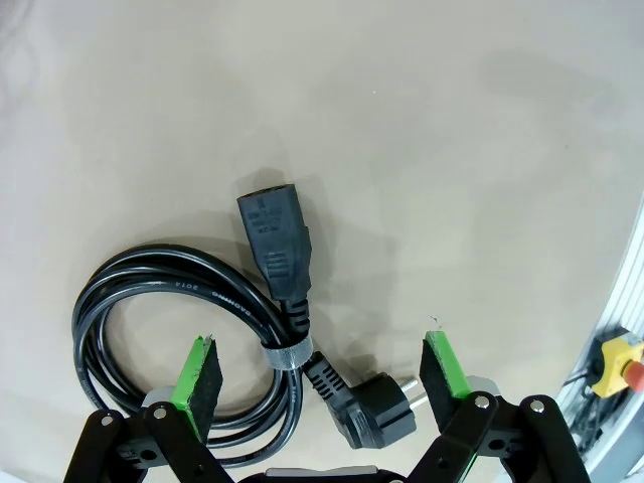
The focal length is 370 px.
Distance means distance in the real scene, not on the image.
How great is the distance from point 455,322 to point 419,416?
0.07 meters

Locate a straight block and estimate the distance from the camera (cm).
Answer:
(274, 246), 13.7 cm

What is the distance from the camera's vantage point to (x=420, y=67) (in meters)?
0.13

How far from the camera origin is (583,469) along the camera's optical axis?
6.0 cm

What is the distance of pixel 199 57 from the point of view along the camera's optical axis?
4.89 inches

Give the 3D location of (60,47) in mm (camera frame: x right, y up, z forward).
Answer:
(-114, 88, 112)

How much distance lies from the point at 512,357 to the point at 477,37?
0.18 m

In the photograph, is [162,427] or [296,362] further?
[296,362]

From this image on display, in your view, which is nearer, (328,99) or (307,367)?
(328,99)

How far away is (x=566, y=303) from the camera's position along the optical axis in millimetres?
188

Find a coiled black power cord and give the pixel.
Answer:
[152, 287]

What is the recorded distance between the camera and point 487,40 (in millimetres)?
129

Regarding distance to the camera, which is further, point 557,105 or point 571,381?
point 571,381

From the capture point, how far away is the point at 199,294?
0.14 meters

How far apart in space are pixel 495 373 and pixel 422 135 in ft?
0.51

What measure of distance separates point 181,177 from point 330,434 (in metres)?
0.17

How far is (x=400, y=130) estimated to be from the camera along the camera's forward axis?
14.2cm

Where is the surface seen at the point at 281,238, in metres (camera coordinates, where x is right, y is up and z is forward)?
(-0.015, 0.004, 0.137)

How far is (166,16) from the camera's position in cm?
11.6
